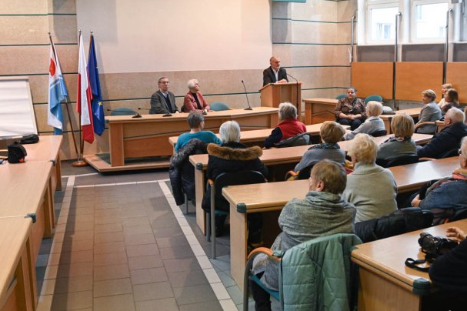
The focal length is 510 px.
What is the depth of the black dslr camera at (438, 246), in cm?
231.6
